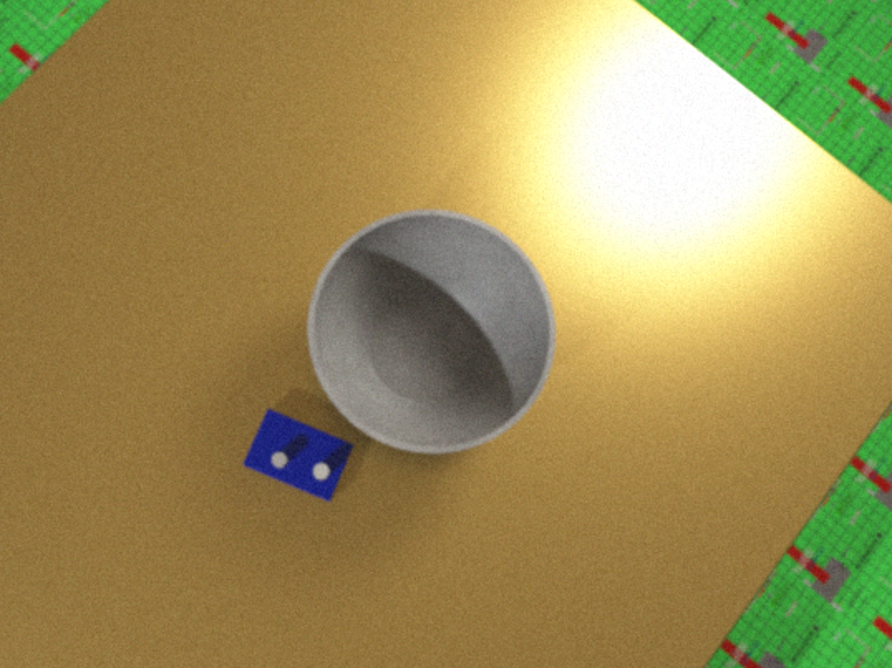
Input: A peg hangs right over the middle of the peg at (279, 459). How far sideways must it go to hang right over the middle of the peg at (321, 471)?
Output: 3 cm
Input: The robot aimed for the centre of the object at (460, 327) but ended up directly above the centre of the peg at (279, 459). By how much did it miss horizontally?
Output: 14 cm
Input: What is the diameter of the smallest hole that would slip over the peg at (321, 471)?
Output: 1 cm
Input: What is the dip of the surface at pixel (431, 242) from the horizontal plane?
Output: 65°
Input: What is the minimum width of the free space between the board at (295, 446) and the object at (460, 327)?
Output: 3 cm
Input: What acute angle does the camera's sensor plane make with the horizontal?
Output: 14°
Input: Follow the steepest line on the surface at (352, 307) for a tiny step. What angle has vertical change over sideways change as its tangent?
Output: 54°
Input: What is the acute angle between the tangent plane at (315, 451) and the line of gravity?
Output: 90°
